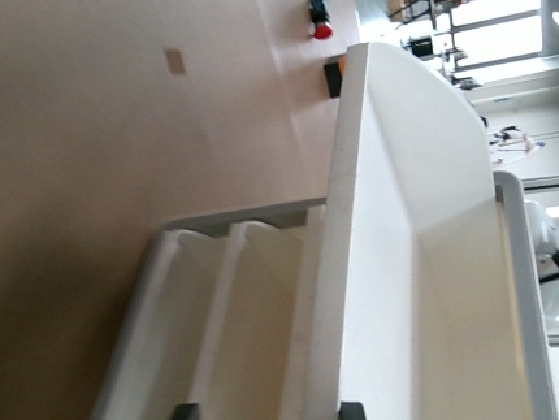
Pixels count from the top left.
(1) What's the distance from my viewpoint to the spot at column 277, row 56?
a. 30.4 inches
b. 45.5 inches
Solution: a
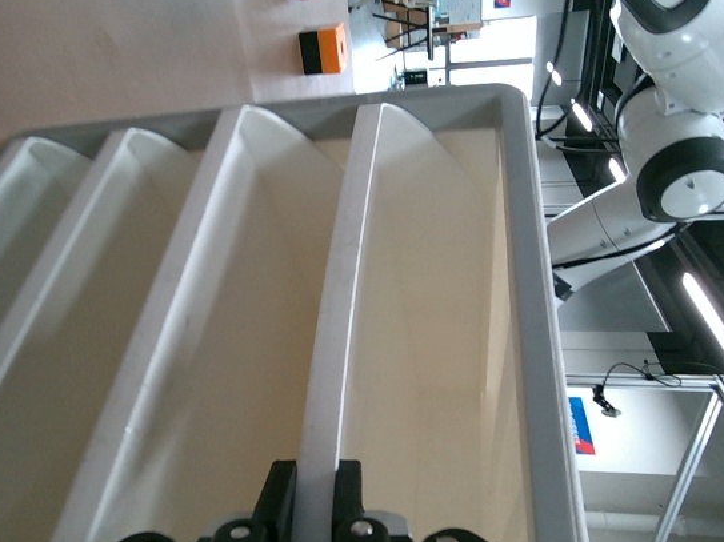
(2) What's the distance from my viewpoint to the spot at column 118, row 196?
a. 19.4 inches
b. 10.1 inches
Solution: b
